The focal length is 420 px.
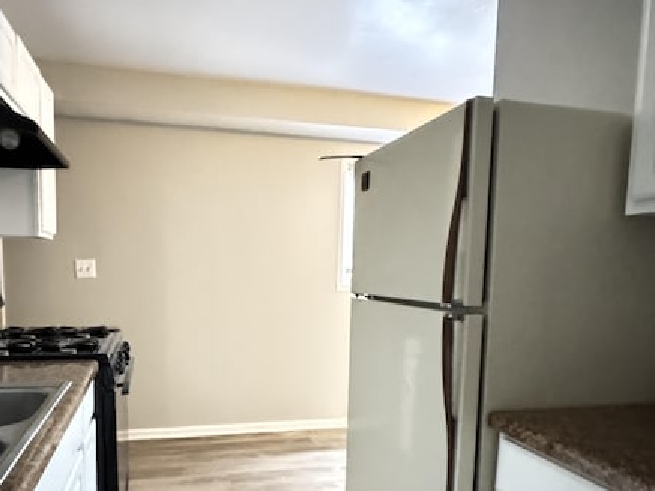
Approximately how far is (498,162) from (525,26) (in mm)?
1021

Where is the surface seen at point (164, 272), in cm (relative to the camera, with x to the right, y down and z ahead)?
(-118, 20, 288)

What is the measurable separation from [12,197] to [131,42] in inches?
40.4

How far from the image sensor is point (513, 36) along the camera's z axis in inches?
71.7

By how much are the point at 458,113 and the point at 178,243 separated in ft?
7.62

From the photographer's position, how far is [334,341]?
3.31 meters

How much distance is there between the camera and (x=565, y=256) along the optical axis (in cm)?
116

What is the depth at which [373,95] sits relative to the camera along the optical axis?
118 inches

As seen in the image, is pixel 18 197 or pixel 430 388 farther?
pixel 18 197

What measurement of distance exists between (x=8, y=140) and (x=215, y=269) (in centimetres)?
168

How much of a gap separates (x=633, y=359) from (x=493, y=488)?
53 centimetres

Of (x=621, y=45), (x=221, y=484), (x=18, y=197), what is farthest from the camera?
(x=221, y=484)

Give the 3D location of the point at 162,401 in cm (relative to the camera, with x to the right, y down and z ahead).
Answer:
(-120, 113, 289)

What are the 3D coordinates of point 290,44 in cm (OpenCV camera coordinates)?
(-21, -108, 223)

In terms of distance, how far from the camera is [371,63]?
2497 mm

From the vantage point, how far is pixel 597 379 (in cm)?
120

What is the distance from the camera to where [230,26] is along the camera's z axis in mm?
2026

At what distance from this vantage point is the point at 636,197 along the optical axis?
3.71 ft

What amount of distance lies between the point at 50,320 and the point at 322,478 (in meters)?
2.05

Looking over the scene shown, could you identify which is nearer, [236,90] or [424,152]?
[424,152]

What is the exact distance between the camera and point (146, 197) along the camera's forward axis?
282 cm

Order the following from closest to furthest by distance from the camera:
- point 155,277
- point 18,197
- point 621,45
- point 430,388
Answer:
point 430,388 < point 621,45 < point 18,197 < point 155,277

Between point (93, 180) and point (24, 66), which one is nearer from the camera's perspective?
point (24, 66)
